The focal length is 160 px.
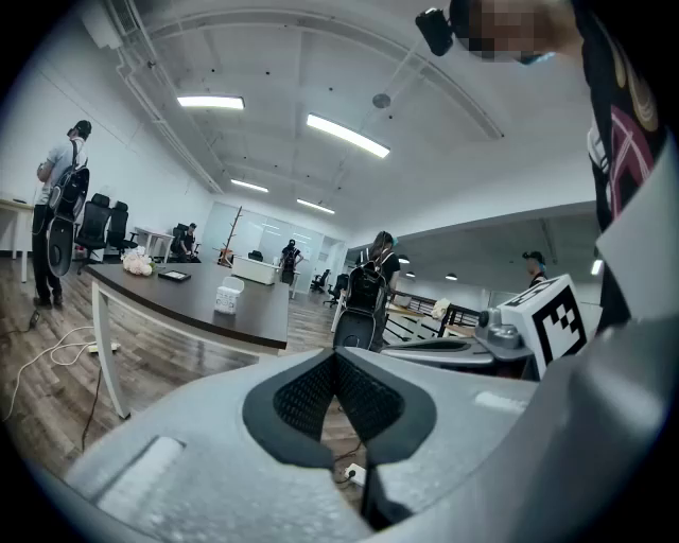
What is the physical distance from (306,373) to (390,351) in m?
0.100

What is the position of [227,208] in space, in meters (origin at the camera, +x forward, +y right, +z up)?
(4.927, -3.949, 2.212)

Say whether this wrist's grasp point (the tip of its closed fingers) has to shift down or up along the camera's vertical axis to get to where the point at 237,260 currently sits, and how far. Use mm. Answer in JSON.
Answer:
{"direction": "up", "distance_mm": 124}

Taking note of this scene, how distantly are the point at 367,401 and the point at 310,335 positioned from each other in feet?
8.094

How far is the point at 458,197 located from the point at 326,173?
3549 mm

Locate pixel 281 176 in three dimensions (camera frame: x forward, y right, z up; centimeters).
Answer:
(461.2, -179.1, 301.4)

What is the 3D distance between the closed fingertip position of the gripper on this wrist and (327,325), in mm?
3109

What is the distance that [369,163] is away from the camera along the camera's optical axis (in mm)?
3343

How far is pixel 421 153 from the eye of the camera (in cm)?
250.4

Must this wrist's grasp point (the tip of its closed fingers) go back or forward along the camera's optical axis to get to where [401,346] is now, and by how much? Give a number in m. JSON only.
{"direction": "forward", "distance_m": 0.037}

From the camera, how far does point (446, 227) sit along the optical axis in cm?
236.4

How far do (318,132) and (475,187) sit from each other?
3.197 metres

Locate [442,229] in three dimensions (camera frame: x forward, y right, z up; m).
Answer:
(2.462, 1.846, 0.699)

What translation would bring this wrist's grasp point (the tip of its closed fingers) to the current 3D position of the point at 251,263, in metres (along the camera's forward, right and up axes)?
(1.032, -0.658, 0.099)

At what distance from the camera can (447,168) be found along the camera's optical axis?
7.722 feet

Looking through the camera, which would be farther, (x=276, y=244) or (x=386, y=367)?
(x=276, y=244)

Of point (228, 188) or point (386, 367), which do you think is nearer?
point (386, 367)

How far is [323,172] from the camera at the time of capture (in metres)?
4.237

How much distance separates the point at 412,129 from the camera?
6.860ft

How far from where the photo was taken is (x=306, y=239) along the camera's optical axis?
560.9cm

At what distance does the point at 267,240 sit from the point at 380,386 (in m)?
5.867

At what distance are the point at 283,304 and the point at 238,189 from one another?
6402 mm

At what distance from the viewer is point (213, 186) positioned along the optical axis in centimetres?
420.6

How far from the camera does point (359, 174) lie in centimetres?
384.8

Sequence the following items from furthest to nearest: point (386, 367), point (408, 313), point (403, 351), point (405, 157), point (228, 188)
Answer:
point (228, 188), point (405, 157), point (408, 313), point (403, 351), point (386, 367)

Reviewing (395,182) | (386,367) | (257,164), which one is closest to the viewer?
(386,367)

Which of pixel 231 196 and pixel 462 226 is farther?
pixel 231 196
